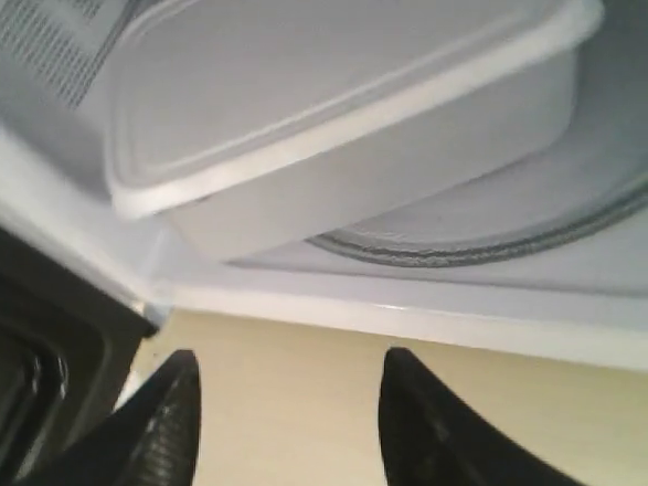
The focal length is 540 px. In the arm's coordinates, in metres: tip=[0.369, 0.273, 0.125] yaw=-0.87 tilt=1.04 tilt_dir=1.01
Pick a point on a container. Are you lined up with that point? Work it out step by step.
Container: pixel (328, 123)
Spot straight below the gripper: (407, 474)
Gap right in the image ≈ 0.005 m (measured parallel to the ground, though from here the point appears left of the landing spot)
Gap up in the image ≈ 0.099 m
Image right, in the arm's axes = (cos(yaw), sin(yaw)) = (cos(-0.87), sin(-0.87)) = (0.645, -0.764)
Image up, in the arm's axes = (-sin(yaw), cos(yaw)) = (0.764, 0.645)
Move = gap right × image right + gap up × image up = 0.005 × (0.645, -0.764) + 0.099 × (0.764, 0.645) = (0.079, 0.060) m
New position = tip + move = (0.369, 0.273) + (0.079, 0.060) = (0.448, 0.333) m
Length of the move = √(0.079² + 0.060²) = 0.099 m
Lined up (within 0.02 m)? 0.099 ≥ 0.02, so no
